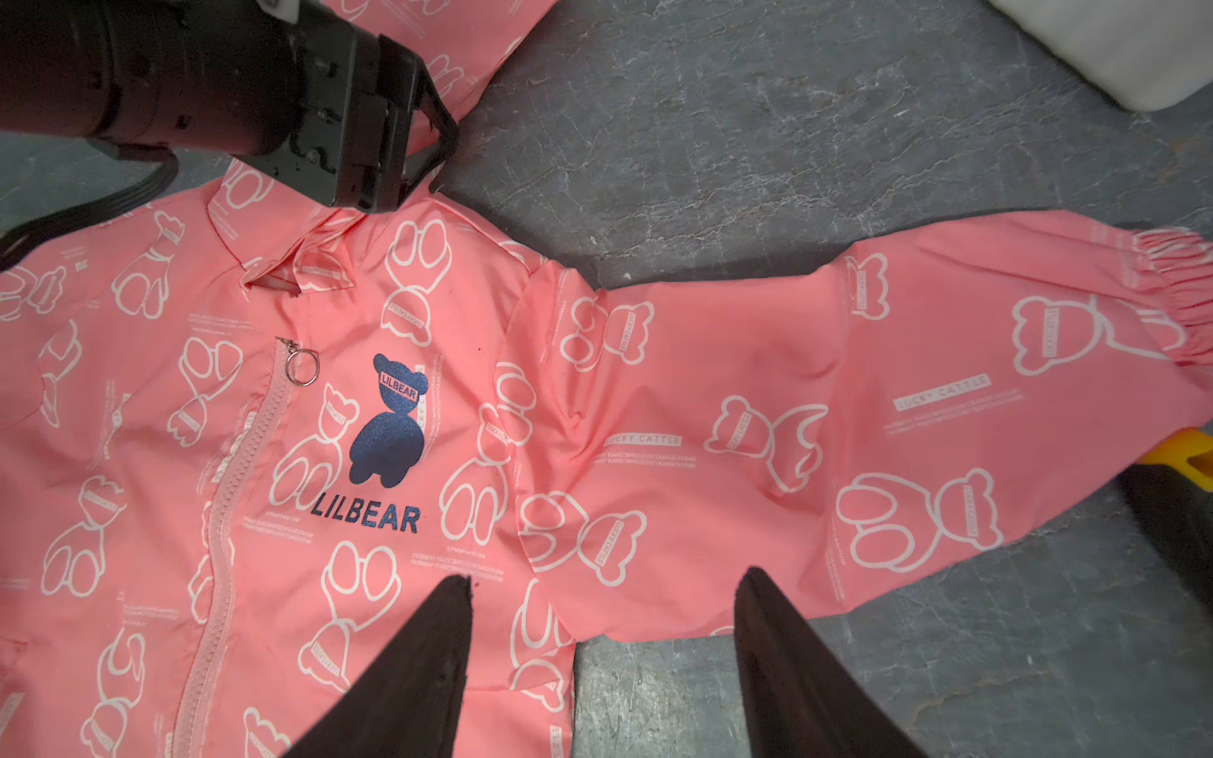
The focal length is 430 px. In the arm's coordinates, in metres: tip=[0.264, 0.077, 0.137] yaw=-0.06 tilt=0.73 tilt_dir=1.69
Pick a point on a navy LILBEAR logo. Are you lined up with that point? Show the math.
Navy LILBEAR logo: pixel (388, 434)
Spot straight below the gripper: (634, 548)
Offset right in the image ≈ -0.137 m
Offset up in the image ≈ 0.050 m
Image right, in the arm's axes = (cos(yaw), sin(yaw)) = (cos(-0.06), sin(-0.06)) = (0.998, -0.060)
Image up, in the arm's axes = (-sin(yaw), cos(yaw)) = (0.060, 0.998)
Move = offset right × image right + offset up × image up = -0.137 × (0.998, -0.060) + 0.050 × (0.060, 0.998) = (-0.134, 0.058) m
Target = tip + move = (0.264, 0.077) + (-0.134, 0.058) = (0.130, 0.135) m
Length of the move = √((-0.134)² + 0.058²) = 0.146 m
Lined up (within 0.02 m)? 0.146 ≥ 0.02, so no
